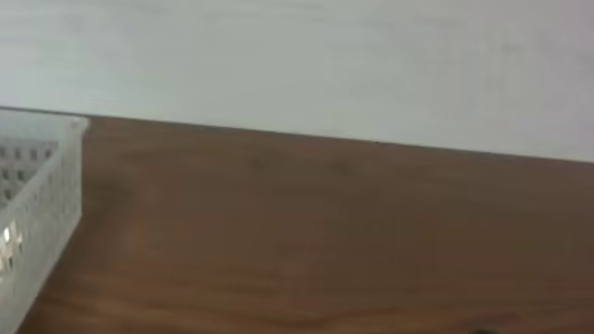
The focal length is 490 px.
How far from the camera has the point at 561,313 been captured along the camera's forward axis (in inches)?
15.42

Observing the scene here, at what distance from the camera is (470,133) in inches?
25.43

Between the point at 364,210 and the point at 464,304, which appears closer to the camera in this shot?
the point at 464,304

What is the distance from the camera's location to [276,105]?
2.002 feet

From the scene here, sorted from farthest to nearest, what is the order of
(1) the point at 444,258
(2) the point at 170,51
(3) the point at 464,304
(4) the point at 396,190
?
1. (2) the point at 170,51
2. (4) the point at 396,190
3. (1) the point at 444,258
4. (3) the point at 464,304

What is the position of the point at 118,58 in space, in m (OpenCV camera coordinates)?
(-0.215, -0.131, 0.567)

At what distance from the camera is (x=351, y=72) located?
0.598 meters

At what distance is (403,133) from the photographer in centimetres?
64.0

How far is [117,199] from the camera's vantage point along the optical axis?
0.435 meters

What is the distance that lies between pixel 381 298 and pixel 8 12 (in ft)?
1.688

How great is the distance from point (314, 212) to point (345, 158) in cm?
13.3

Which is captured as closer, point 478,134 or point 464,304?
point 464,304

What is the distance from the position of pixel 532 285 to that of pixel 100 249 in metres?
0.350

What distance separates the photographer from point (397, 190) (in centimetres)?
53.2

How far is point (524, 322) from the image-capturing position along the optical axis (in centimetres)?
37.5

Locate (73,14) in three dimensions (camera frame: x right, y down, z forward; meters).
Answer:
(-0.259, -0.179, 0.539)

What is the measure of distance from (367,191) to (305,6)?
21.9cm

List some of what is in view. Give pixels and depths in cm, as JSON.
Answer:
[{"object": "white wall", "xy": [349, 17], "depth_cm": 56.9}, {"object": "white basket", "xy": [35, 209], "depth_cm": 28.4}]
